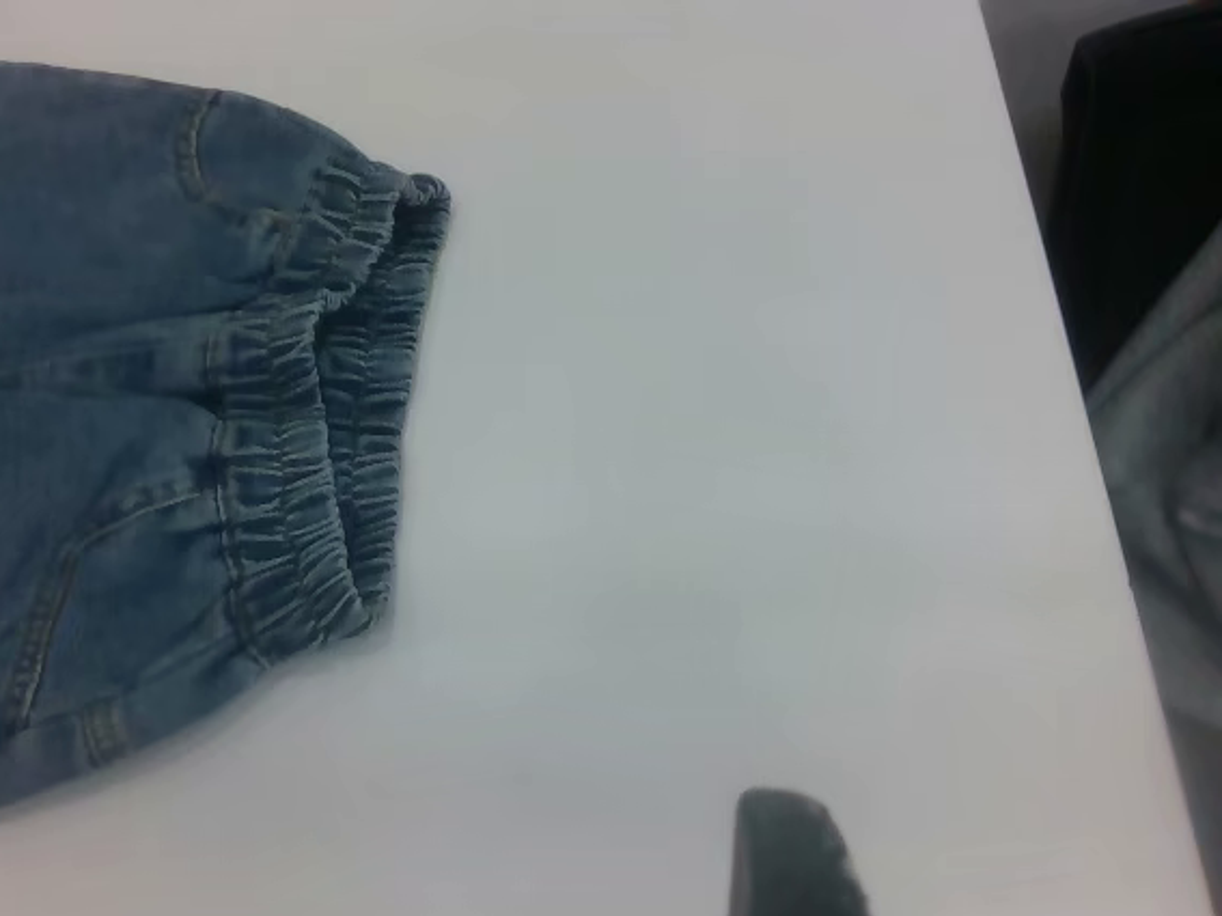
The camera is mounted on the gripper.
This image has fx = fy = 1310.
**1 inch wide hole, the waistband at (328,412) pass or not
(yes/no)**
no

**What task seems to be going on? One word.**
Folding

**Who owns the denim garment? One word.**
Unknown

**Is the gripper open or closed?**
I can't tell, since only one dark finger-like tip is visible at the bottom edge.

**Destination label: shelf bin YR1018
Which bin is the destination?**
Shelf bin YR1018

